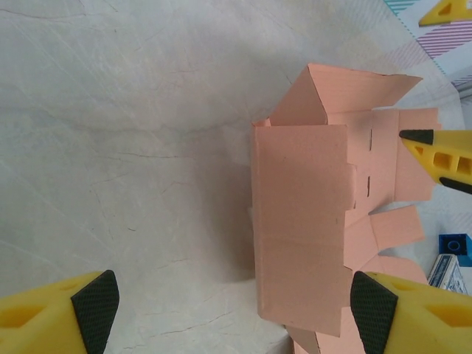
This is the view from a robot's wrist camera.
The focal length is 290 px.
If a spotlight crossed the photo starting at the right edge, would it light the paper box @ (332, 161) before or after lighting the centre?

before

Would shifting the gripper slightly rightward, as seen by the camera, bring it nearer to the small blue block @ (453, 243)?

yes

